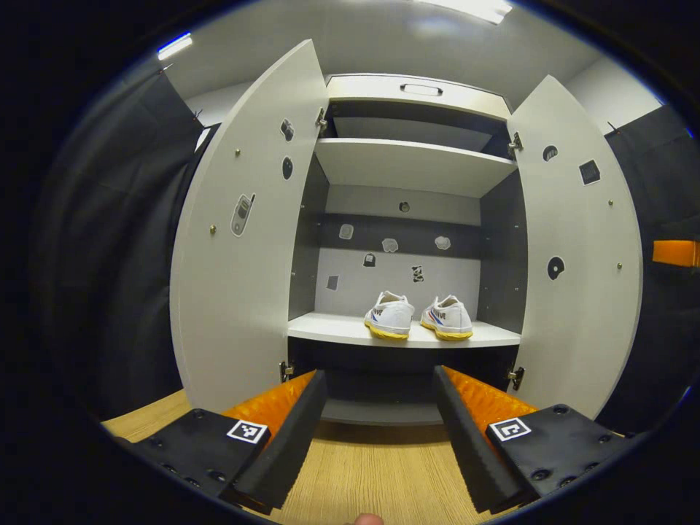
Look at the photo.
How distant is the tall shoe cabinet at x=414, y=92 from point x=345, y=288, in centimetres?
Roughly 69.3 cm

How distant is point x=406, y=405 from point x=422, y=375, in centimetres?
Roughly 22.0 cm

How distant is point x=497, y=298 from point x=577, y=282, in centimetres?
Roughly 31.1 cm

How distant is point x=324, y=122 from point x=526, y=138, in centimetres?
Roughly 47.5 cm

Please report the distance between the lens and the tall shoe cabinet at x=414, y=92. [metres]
Roughly 0.460 m

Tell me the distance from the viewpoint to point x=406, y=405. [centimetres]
Roughly 47.2 cm

